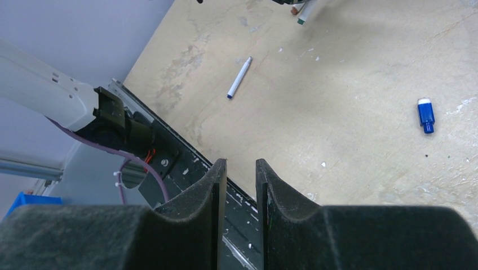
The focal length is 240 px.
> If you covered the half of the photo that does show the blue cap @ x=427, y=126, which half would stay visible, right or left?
left
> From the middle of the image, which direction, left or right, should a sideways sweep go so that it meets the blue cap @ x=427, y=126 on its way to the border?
right
